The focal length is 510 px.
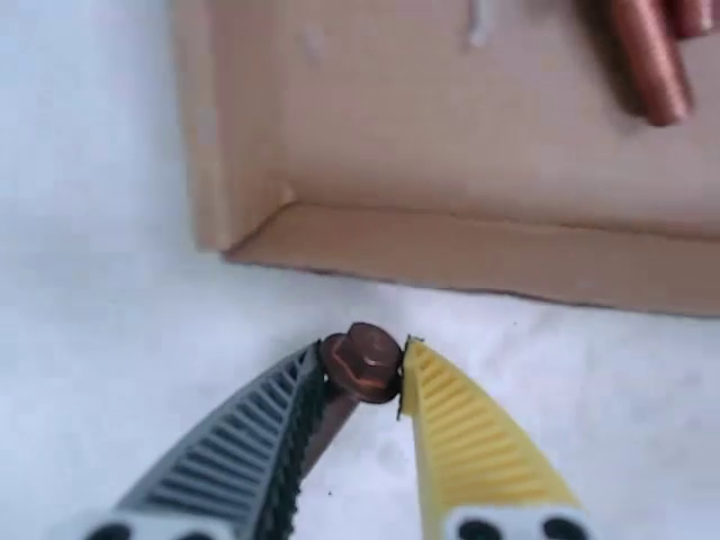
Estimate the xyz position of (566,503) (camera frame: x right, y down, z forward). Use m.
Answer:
(0.033, 0.037, 0.082)

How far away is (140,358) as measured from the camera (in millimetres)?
144

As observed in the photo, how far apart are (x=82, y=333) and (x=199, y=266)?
4.0cm

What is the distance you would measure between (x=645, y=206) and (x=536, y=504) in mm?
82

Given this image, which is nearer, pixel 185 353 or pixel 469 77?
pixel 469 77

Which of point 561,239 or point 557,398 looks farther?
point 557,398

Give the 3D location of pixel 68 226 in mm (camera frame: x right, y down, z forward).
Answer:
(-74, -12, 130)

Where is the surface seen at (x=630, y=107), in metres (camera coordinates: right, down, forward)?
(0.063, -0.038, 0.118)

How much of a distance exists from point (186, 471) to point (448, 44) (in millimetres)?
102

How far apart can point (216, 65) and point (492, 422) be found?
0.082 meters

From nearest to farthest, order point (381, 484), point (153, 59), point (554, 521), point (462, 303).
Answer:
point (554, 521), point (153, 59), point (462, 303), point (381, 484)

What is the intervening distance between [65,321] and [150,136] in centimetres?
5.8

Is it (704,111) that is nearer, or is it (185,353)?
(704,111)

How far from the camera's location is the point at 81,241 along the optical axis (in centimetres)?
13.2

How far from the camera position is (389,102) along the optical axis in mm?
118

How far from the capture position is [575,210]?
127mm

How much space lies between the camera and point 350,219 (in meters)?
0.118

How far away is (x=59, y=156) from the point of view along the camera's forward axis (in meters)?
0.124

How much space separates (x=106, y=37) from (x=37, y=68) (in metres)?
0.018

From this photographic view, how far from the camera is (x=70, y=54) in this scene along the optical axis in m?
0.116

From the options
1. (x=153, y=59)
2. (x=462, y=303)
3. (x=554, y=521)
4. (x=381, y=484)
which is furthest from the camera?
(x=381, y=484)

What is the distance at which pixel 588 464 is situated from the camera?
155 mm

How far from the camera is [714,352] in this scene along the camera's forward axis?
14.1 centimetres
